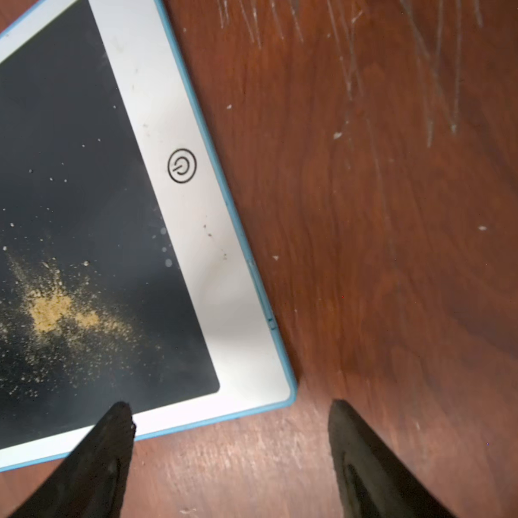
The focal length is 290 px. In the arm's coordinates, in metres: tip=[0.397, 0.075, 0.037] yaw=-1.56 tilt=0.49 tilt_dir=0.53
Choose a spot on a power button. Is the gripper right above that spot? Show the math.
Power button: at (181, 165)
Where the gripper would land: (251, 386)
Gap right in the image: about -0.030 m
Gap up in the image: about 0.084 m
Image right, in the arm's axes = (cos(yaw), sin(yaw)) = (cos(-1.56), sin(-1.56)) = (0.011, -1.000)
Image up, in the arm's axes = (-sin(yaw), cos(yaw)) = (1.000, 0.011)
Move = gap right * image right + gap up * image up = -0.030 * (0.011, -1.000) + 0.084 * (1.000, 0.011) = (0.084, 0.031) m
New position = tip + move = (0.397, 0.075) + (0.084, 0.031) = (0.481, 0.106) m
Distance to move = sqrt(0.084^2 + 0.031^2) = 0.090 m
Lined up (within 0.02 m)? 0.090 >= 0.02, so no
